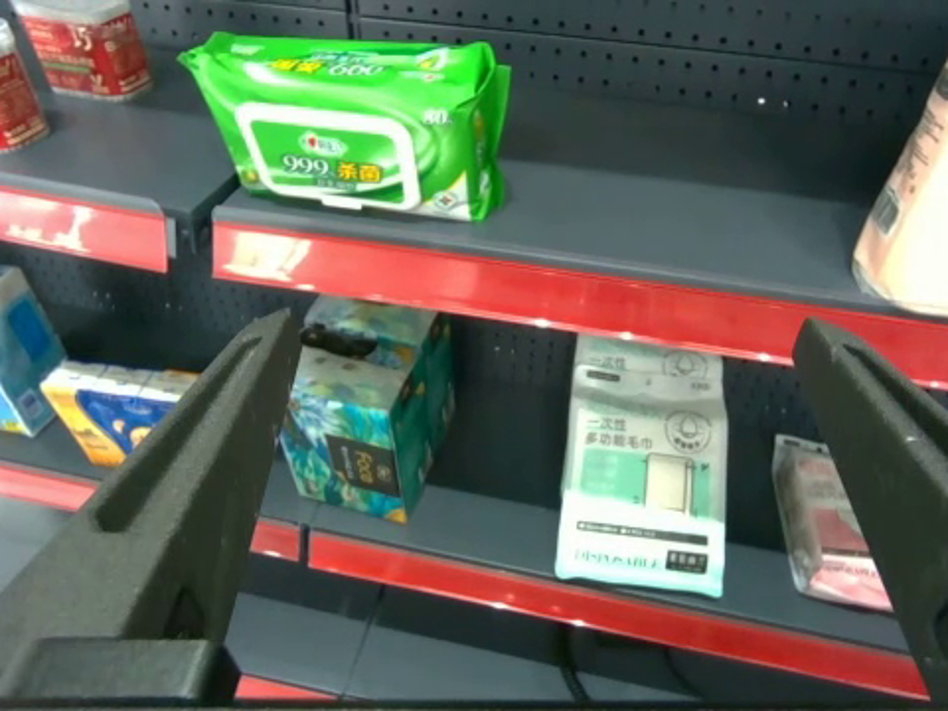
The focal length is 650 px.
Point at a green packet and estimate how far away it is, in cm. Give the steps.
Location: (360, 121)
Edge pixels: (217, 122), (499, 133)
Apparent size = √((499 − 217)² + (133 − 122)²) = 282 px
Actual size ≈ 17.4 cm
Distance = focal length × actual size / apparent size = 650 × 17.4 / 282 = 40.1 cm
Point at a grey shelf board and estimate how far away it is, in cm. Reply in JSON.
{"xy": [698, 198], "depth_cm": 48.2}
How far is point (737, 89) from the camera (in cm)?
57.9
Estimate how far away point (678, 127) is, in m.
0.568
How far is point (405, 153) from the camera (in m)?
0.389
